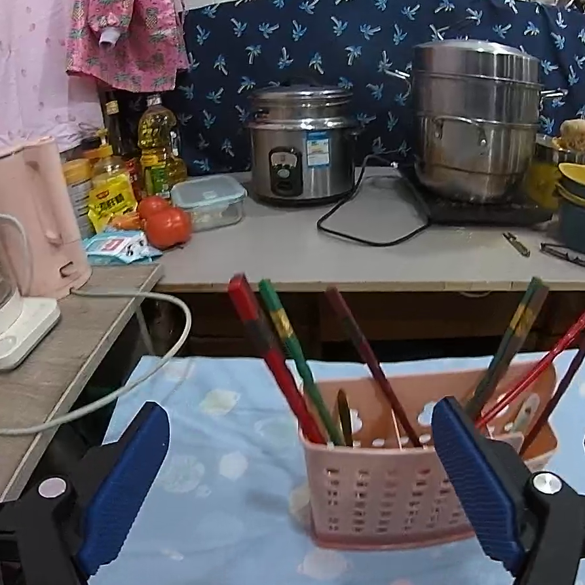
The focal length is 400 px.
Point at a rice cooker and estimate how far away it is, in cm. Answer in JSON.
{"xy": [301, 143], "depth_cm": 79.6}
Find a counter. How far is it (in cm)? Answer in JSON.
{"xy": [428, 261], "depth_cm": 64.6}
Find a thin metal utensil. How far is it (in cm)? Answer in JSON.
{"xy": [343, 412], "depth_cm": 27.4}
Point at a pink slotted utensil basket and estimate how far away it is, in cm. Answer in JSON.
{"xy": [389, 490], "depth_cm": 23.7}
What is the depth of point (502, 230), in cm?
74.4
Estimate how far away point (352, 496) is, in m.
0.246
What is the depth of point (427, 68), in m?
0.667
